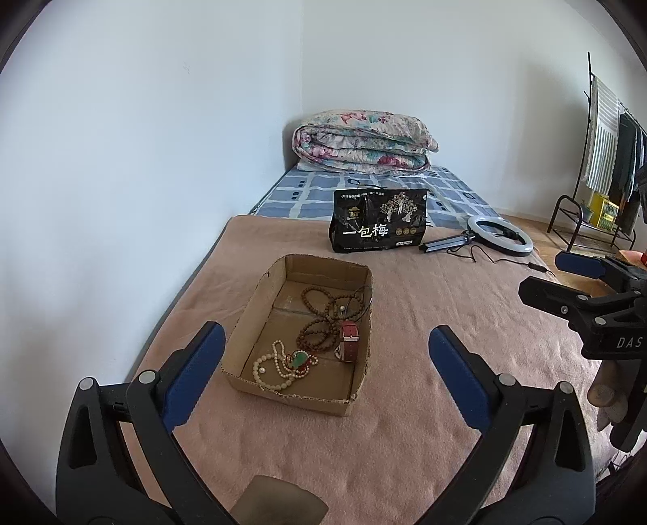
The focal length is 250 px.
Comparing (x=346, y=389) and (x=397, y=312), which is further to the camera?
(x=397, y=312)

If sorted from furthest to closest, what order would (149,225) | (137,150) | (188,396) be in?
(149,225), (137,150), (188,396)

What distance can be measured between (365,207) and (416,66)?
4.608ft

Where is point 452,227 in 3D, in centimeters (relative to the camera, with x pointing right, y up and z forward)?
(41.6, 8.8, 73.7)

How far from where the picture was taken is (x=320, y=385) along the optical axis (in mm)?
303

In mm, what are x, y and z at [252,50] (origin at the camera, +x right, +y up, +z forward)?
(-243, 692, 605)

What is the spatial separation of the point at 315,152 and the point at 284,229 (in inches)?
25.81

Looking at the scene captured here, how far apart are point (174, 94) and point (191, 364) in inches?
19.72

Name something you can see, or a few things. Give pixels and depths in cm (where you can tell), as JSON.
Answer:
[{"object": "folded floral quilt", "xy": [364, 141], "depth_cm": 113.4}, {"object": "clothes rack", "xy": [586, 145]}, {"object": "green pendant", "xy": [300, 361], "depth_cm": 32.4}, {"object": "folded tripod", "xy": [502, 236]}, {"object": "red-strapped watch", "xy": [350, 341], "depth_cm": 30.8}, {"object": "open cardboard box", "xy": [259, 299], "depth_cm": 38.3}]

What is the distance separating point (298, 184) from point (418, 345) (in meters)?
0.875

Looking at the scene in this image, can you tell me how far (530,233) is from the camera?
142.3cm

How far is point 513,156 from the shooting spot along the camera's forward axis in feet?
4.626

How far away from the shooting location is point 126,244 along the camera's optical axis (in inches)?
12.01

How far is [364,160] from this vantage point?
117.9 centimetres

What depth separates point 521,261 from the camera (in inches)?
22.07

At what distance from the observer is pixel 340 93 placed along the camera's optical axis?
1.379 metres

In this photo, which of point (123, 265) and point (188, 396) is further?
point (123, 265)

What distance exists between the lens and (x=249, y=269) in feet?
1.698
